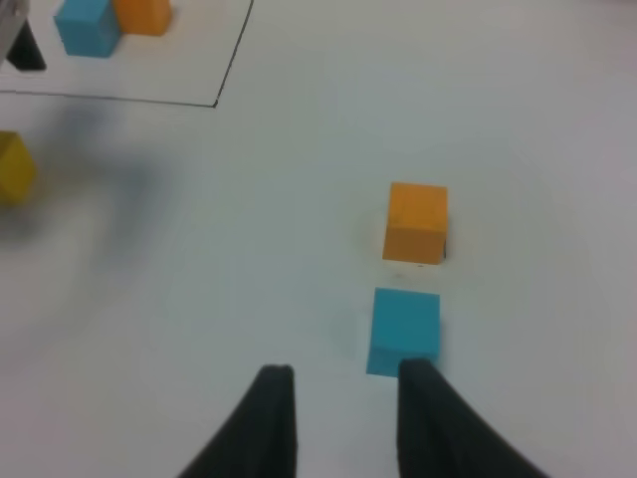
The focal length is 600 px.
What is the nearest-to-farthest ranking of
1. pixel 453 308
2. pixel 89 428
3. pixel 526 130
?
pixel 89 428 → pixel 453 308 → pixel 526 130

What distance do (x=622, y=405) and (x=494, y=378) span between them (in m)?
0.077

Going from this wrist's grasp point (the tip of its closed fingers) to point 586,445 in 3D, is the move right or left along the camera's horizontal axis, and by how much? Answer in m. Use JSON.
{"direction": "right", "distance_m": 0.153}

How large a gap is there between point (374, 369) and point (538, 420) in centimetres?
10.1

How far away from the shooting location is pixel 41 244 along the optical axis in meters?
0.439

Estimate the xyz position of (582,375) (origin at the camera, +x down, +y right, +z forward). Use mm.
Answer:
(86, 165, 386)

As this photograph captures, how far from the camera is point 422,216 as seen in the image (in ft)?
1.355

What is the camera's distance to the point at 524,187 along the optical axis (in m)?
0.484

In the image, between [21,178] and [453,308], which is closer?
[453,308]

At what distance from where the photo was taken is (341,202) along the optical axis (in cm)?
47.1

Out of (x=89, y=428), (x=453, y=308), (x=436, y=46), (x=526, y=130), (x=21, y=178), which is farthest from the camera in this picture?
(x=436, y=46)

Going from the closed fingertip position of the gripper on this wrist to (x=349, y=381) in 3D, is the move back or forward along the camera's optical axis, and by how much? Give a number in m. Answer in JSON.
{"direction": "forward", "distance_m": 0.259}

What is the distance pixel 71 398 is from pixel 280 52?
370mm

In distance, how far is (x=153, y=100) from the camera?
21.20 inches

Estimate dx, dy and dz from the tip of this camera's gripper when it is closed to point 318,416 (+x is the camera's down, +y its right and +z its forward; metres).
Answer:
(0.076, -0.003, 0.244)

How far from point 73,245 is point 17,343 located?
0.264ft

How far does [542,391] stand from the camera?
37.8cm

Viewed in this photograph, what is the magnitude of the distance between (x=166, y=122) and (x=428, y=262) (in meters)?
0.254

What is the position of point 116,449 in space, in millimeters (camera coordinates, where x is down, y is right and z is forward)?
(120, -116, 350)

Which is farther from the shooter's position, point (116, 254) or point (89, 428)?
point (116, 254)

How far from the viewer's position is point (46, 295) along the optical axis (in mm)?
412

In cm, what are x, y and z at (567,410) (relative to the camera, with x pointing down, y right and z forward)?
(10.3, 15.0, 37.1)

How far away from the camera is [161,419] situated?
36.1cm

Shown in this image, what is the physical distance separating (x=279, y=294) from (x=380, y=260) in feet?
0.256

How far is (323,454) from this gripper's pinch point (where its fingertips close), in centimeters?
24.9

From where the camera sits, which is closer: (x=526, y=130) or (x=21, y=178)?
(x=21, y=178)

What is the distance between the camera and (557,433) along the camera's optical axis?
36.2 centimetres
